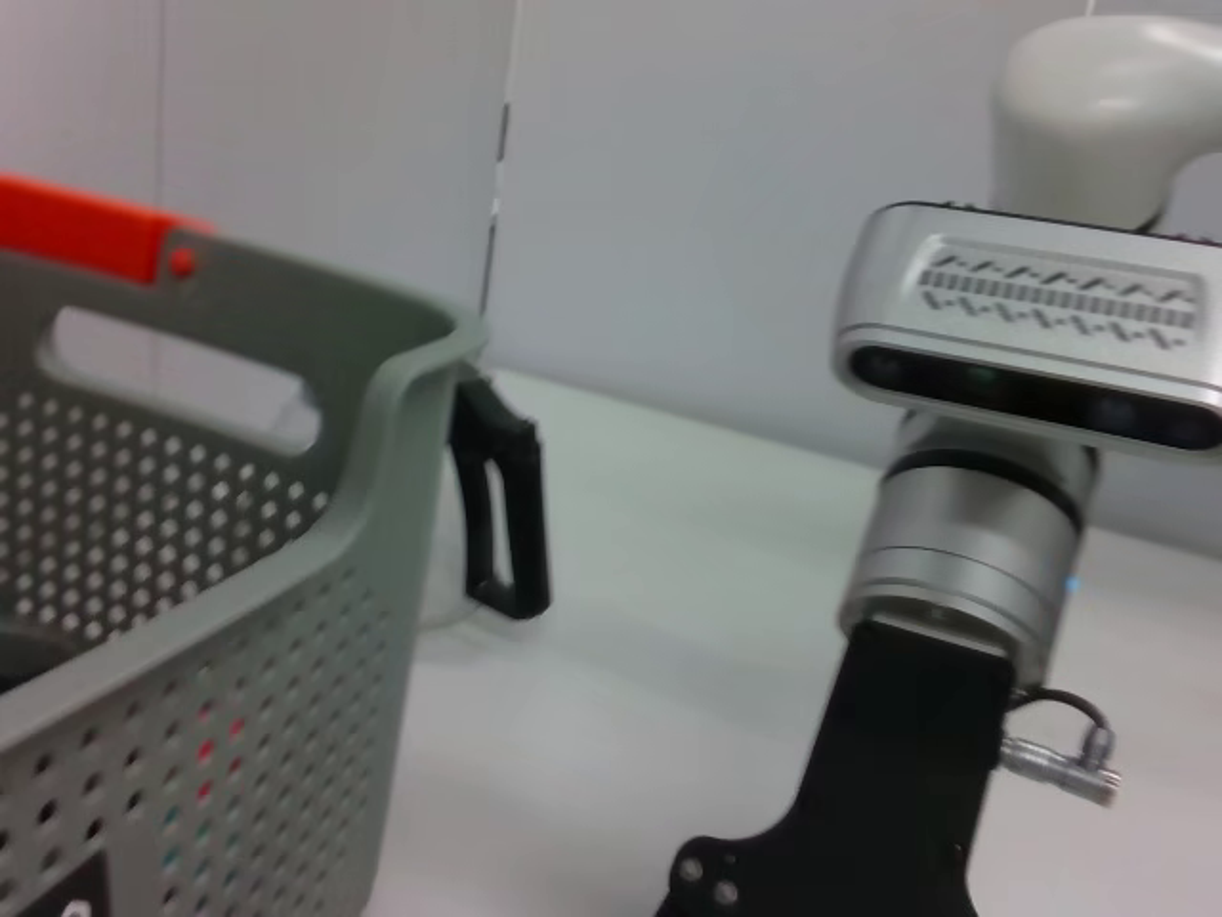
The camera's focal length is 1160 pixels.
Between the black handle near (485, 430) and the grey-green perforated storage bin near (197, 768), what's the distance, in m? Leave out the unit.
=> 0.261
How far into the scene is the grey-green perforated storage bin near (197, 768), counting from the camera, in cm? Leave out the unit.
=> 24.0
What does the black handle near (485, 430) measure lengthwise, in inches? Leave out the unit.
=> 4.1
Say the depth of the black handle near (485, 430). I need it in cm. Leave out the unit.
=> 48.6
